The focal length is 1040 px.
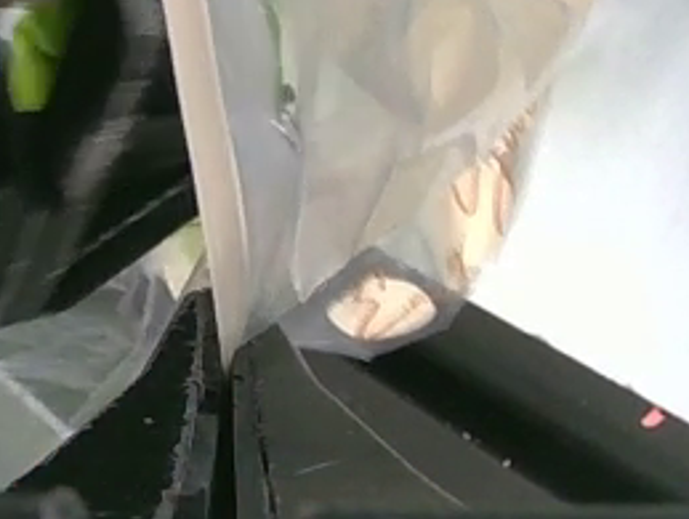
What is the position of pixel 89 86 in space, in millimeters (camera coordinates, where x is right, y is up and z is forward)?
(-42, 29, 165)

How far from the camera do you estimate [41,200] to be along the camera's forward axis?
0.179 metres

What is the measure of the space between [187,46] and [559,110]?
0.156m

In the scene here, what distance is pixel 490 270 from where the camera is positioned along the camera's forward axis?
30.4 centimetres

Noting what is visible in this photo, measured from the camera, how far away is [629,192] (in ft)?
0.878

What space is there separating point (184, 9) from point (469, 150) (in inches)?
5.97

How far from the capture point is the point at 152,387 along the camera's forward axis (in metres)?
0.106

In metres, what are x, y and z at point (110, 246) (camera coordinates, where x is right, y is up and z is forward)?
(-0.044, 0.003, 0.192)

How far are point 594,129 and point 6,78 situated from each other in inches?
6.14

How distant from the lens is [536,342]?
0.306m

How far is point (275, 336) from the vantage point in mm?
125

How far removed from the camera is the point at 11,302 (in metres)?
0.192

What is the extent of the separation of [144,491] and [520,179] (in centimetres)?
21.9

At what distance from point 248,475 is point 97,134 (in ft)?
0.315

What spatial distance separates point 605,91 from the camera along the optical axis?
26.3 cm

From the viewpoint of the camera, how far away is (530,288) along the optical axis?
0.298 meters

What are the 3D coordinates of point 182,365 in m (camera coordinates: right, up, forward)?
(-0.018, -0.011, 0.113)
